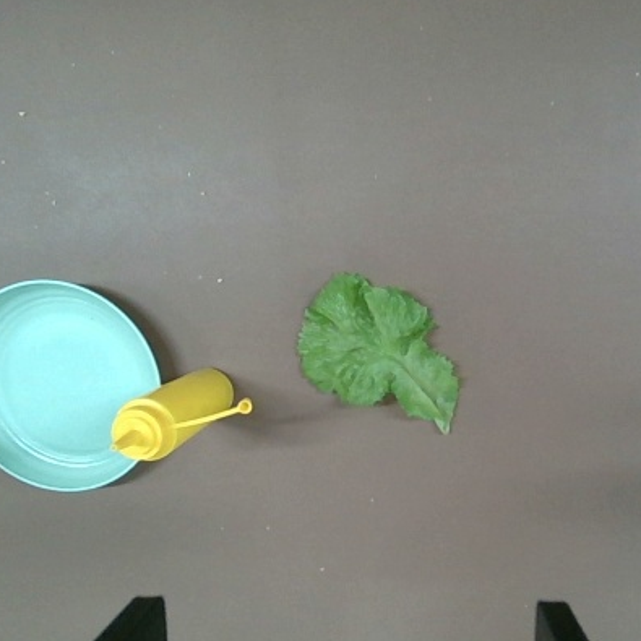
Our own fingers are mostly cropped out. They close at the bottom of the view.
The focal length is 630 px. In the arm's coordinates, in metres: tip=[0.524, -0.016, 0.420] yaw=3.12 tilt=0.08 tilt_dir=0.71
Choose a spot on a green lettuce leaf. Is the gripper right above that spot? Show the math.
Green lettuce leaf: pixel (364, 348)
Going straight down, the gripper lands at: (409, 377)
Gap right in the picture ≈ -0.041 m
Gap up in the picture ≈ 0.026 m
Picture right, in the arm's axes = (cos(yaw), sin(yaw)) = (cos(3.12), sin(3.12)) = (-1.000, 0.022)
Picture up, in the arm's axes = (-sin(yaw), cos(yaw)) = (-0.022, -1.000)
Move = gap right × picture right + gap up × picture up = -0.041 × (-1.000, 0.022) + 0.026 × (-0.022, -1.000) = (0.040, -0.027) m
New position = tip + move = (0.524, -0.016) + (0.040, -0.027) = (0.564, -0.043) m
Length of the move = √(0.040² + (-0.027)²) = 0.048 m
Lined up (within 0.02 m)? 0.048 ≥ 0.02, so no
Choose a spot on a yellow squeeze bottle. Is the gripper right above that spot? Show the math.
Yellow squeeze bottle: pixel (154, 424)
Going straight down, the gripper lands at: (409, 377)
Gap right in the picture ≈ -0.175 m
Gap up in the picture ≈ -0.012 m
Picture right, in the arm's axes = (cos(yaw), sin(yaw)) = (cos(3.12), sin(3.12)) = (-1.000, 0.022)
Picture up, in the arm's axes = (-sin(yaw), cos(yaw)) = (-0.022, -1.000)
Move = gap right × picture right + gap up × picture up = -0.175 × (-1.000, 0.022) + (-0.012) × (-0.022, -1.000) = (0.175, 0.008) m
New position = tip + move = (0.524, -0.016) + (0.175, 0.008) = (0.699, -0.008) m
Length of the move = √(0.175² + 0.008²) = 0.175 m
Lined up (within 0.02 m)? 0.175 ≥ 0.02, so no
